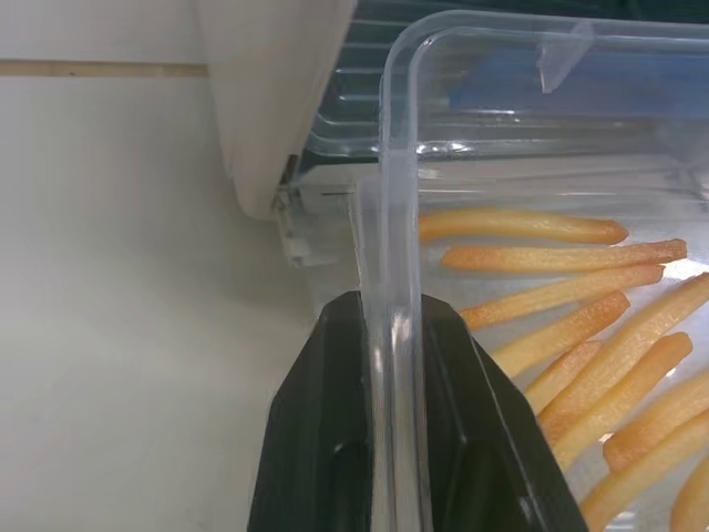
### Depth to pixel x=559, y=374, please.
I'd estimate 11.9 centimetres.

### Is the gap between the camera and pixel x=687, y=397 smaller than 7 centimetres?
no

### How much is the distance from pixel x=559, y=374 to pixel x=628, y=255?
approx 4.8 centimetres

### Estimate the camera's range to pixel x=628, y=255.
13.7 centimetres.

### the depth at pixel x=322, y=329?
It's about 7.6 centimetres away.

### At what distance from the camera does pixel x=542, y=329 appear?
Around 12.3 centimetres.

